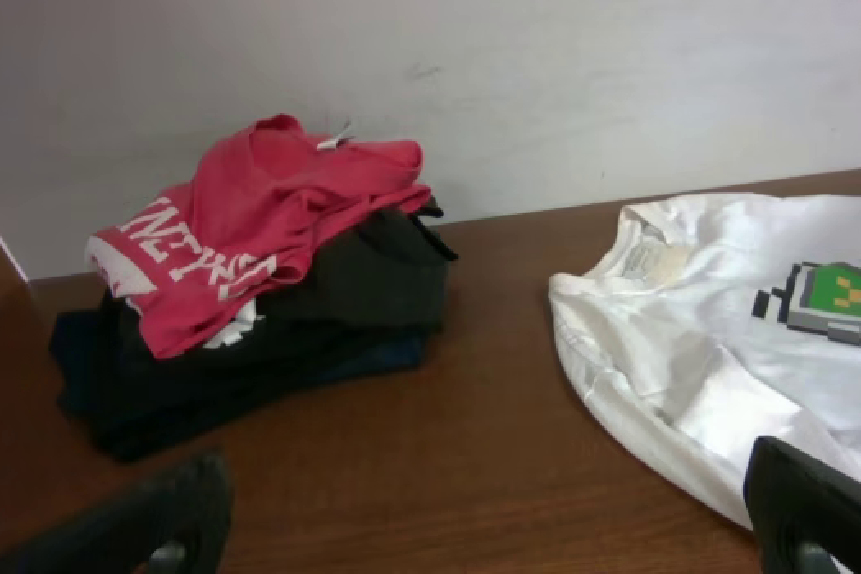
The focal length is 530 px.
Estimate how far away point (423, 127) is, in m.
0.580
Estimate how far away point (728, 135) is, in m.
0.600
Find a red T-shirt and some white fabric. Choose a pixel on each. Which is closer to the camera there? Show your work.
Red T-shirt: at (230, 232), depth ~ 38.6 cm
White fabric: at (696, 376), depth ~ 33.4 cm
Depths: 33.4 < 38.6
Answer: white fabric
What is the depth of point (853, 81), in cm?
57.7
